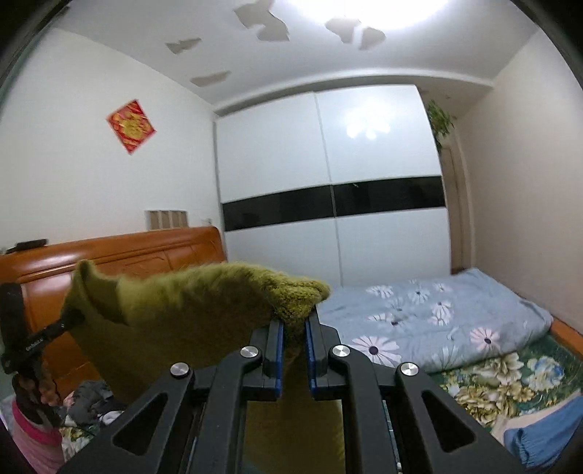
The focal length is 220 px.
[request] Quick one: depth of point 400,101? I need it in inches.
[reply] about 61.3 inches
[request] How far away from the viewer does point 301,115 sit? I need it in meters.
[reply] about 1.810 meters
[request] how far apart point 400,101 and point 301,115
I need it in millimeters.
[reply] about 972 millimeters
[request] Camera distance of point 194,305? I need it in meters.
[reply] about 0.127 meters
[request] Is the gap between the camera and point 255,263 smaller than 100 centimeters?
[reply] no
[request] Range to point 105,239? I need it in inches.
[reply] about 31.9 inches
